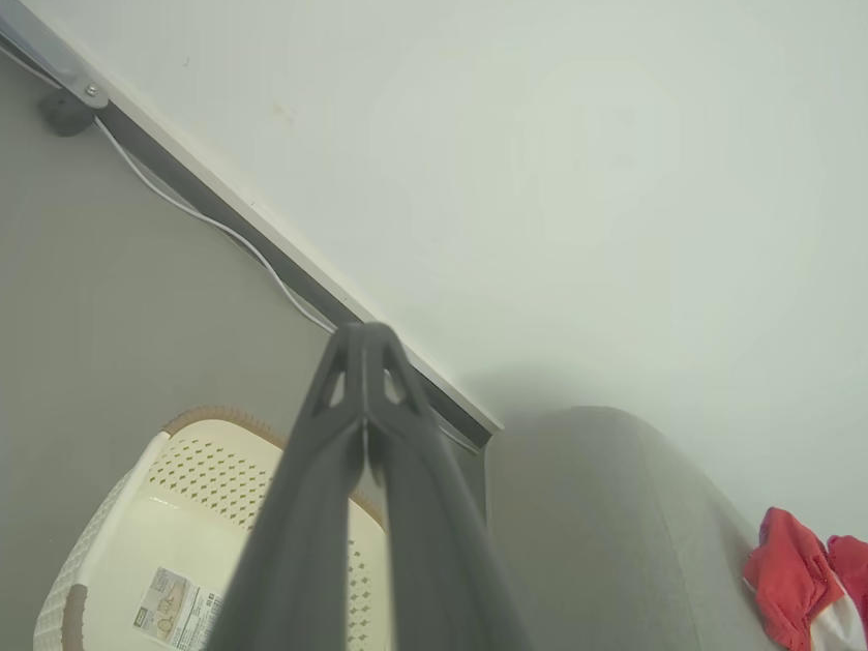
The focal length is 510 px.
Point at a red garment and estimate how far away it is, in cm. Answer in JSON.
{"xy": [788, 571], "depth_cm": 54.3}
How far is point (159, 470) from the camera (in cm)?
50.1
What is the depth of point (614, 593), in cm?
54.0
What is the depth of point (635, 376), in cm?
87.4
